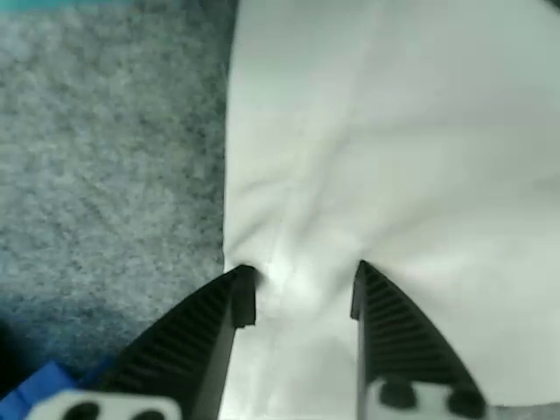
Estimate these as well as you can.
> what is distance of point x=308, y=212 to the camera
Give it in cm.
10.7 cm.
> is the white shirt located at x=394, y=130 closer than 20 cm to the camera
Yep.
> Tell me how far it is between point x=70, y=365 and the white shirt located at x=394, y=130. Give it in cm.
13.9 cm.
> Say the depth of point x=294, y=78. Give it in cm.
8.3 cm.
